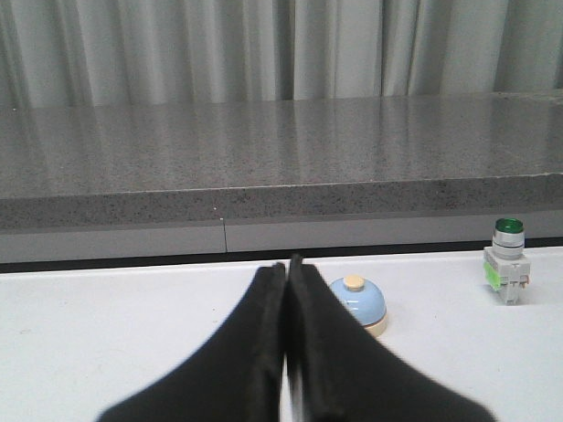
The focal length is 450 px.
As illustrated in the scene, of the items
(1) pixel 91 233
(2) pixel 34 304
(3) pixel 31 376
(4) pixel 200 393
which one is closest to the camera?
(4) pixel 200 393

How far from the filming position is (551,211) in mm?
527

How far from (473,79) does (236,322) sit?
1218mm

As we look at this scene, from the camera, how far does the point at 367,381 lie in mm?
68

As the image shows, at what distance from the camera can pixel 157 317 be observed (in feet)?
1.498

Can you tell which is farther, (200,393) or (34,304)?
(34,304)

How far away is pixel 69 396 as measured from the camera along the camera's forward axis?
36.5 centimetres

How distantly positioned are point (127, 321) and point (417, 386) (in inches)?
16.92

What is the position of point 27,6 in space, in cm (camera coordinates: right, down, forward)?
(-57.6, -46.4, 101.0)

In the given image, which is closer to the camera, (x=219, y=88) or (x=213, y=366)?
(x=213, y=366)

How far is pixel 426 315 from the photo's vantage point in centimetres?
44.1

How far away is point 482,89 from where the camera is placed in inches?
44.87

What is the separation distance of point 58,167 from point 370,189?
1.396 ft

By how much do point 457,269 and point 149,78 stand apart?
2.857ft

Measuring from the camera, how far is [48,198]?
511 mm

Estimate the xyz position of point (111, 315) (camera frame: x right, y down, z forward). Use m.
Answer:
(-0.172, 0.105, 0.462)

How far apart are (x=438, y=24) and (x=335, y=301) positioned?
1150mm

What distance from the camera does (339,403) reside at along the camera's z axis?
0.062m

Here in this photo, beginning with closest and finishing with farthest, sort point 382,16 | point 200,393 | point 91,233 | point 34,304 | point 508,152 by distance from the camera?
1. point 200,393
2. point 34,304
3. point 91,233
4. point 508,152
5. point 382,16

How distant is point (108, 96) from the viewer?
1108 mm

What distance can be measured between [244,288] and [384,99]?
73.9 centimetres

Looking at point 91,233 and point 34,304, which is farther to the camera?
point 91,233

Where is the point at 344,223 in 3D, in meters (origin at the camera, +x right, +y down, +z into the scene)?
(0.076, 0.015, 0.546)
